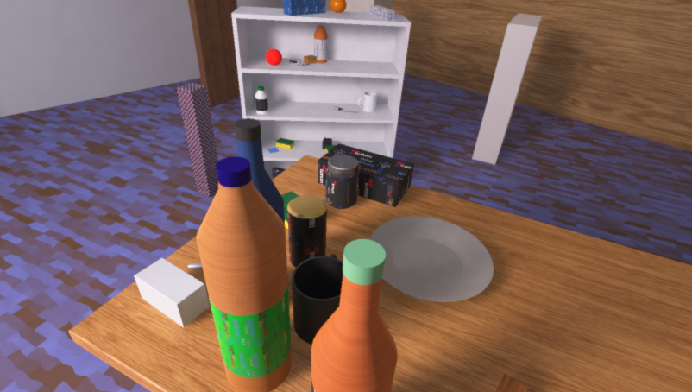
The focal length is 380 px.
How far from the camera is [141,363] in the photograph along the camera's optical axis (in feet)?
1.663

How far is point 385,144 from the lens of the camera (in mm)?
2106

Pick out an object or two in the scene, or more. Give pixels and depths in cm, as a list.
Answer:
- bottle (247,281): 36.7 cm
- box (173,291): 54.8 cm
- plate (433,259): 70.2 cm
- mug (316,285): 58.9 cm

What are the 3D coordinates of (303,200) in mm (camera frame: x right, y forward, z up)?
(-72, 634, -8)

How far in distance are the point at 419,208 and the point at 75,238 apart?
1.640 metres

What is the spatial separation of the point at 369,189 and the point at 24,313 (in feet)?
4.545

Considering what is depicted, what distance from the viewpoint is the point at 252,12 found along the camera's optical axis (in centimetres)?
160.9

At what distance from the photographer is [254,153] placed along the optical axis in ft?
1.497

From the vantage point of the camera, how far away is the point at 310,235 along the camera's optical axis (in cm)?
61.9

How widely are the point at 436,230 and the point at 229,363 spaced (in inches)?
18.33

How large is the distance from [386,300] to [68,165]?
2.373 metres

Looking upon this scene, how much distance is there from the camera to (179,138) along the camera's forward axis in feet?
8.540

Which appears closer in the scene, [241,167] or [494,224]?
[241,167]

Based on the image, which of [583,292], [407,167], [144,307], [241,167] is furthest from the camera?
[407,167]

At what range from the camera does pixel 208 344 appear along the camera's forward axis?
53.7 cm

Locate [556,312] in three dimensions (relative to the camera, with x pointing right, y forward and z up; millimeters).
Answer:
(348, 616, -192)

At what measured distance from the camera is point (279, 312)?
0.420 m

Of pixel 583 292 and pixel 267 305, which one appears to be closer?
pixel 267 305
